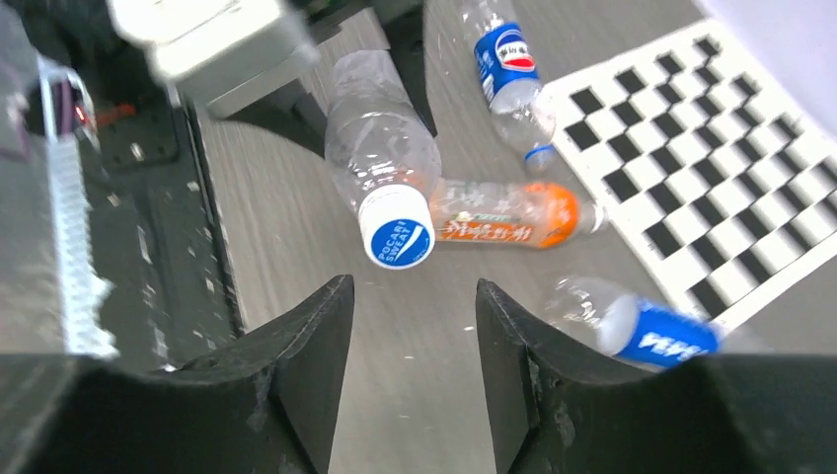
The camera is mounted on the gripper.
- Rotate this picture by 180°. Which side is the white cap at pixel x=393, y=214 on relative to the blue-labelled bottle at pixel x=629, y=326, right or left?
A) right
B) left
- A) right
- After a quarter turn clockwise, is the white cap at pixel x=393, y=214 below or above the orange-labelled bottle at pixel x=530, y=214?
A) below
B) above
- B) above
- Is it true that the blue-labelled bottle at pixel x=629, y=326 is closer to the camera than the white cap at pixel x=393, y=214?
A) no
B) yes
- A) no
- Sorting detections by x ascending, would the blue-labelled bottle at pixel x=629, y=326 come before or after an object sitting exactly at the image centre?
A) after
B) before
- A) after
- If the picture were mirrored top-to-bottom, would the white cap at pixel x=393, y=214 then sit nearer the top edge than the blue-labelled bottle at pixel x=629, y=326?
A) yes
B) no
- B) no
